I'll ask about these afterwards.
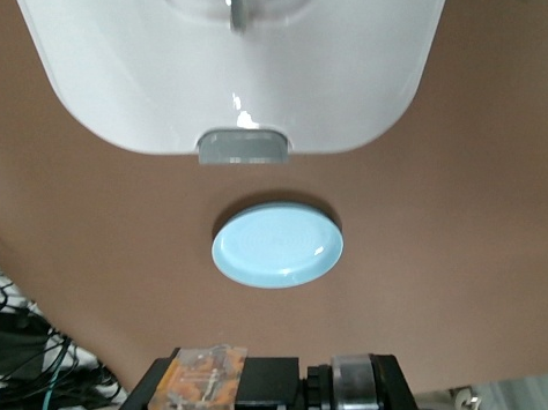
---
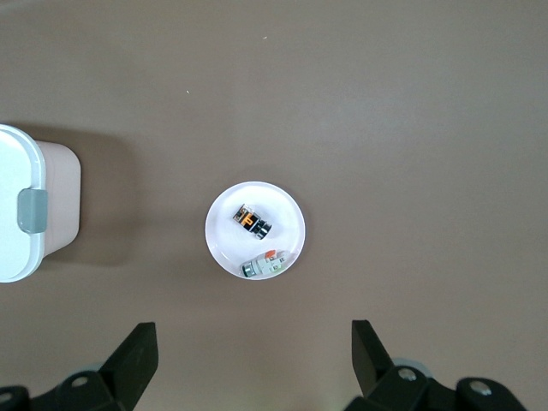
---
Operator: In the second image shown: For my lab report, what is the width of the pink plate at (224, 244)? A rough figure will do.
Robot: roughly 187 millimetres
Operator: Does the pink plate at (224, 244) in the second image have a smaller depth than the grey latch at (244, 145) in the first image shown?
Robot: nope
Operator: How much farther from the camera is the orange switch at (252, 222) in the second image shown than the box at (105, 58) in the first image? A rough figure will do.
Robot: 330 millimetres
